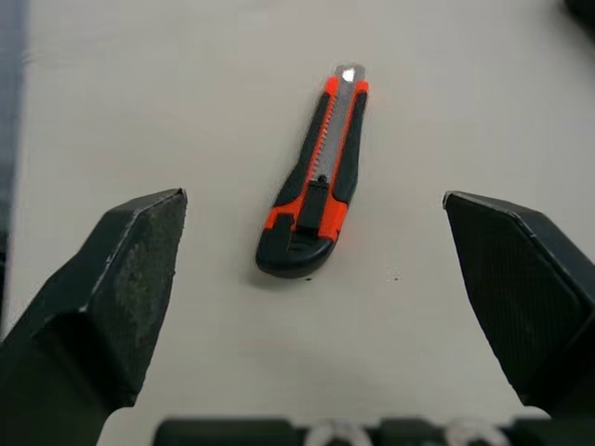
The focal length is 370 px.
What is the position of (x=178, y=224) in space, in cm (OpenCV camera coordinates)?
(-3.1, 0.0, 9.3)

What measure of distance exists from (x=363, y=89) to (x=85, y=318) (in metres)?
0.23

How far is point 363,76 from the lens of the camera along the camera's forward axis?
0.27 meters

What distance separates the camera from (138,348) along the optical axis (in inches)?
2.64

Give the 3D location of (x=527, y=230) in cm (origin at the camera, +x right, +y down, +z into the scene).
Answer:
(4.2, 0.2, 6.6)

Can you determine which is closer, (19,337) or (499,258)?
(19,337)

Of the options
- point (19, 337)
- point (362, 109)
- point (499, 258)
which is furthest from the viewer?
point (362, 109)

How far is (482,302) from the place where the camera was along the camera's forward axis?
3.13 inches

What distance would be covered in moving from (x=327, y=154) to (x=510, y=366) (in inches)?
6.35

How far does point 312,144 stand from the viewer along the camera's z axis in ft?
0.72

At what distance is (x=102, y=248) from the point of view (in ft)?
0.20

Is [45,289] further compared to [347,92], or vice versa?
[347,92]

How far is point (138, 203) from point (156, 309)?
2.3 centimetres

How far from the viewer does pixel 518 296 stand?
6.8 centimetres

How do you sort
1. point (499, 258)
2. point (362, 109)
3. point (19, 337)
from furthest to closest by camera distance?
point (362, 109)
point (499, 258)
point (19, 337)

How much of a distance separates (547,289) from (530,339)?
0.01 meters

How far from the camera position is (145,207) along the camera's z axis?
73mm

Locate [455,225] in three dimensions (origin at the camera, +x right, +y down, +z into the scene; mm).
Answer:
(40, 1, 94)

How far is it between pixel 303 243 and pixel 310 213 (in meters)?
0.02

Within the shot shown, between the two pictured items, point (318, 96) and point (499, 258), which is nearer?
point (499, 258)

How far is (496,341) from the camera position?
0.243ft

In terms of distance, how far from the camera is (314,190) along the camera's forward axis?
19.9 cm

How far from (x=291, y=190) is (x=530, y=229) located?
145 millimetres
